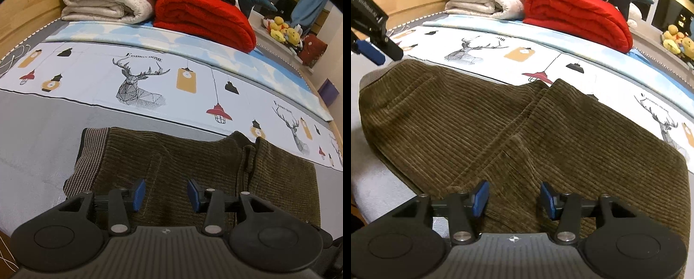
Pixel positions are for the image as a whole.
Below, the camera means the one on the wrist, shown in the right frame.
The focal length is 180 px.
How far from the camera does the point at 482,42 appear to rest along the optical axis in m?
0.547

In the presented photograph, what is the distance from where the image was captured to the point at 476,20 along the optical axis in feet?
2.514

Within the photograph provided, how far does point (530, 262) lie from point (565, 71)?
492 mm

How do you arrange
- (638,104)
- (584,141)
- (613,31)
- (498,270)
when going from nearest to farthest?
(498,270)
(584,141)
(638,104)
(613,31)

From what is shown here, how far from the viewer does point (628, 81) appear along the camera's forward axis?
510mm

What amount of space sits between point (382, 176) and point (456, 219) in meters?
0.208

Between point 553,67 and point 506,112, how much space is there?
0.295 metres

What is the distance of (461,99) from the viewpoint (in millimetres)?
256

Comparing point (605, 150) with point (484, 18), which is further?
point (484, 18)

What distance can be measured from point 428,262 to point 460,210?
0.120 feet

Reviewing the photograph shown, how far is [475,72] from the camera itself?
396 millimetres

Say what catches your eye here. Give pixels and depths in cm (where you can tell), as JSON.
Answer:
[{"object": "white blanket", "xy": [481, 2], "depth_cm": 74.7}, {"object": "red blanket", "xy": [577, 16], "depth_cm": 63.3}, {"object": "pants", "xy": [492, 126]}]

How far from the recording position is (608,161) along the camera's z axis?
0.209 meters

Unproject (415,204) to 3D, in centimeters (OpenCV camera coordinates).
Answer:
(-5.6, 3.4, 7.5)

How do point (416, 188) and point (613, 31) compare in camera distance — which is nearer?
point (416, 188)

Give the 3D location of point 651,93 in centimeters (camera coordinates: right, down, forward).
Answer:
(46.4, -16.9, 49.2)

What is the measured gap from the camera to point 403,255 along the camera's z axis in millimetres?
38

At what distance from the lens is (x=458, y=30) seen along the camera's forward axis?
65.1 centimetres
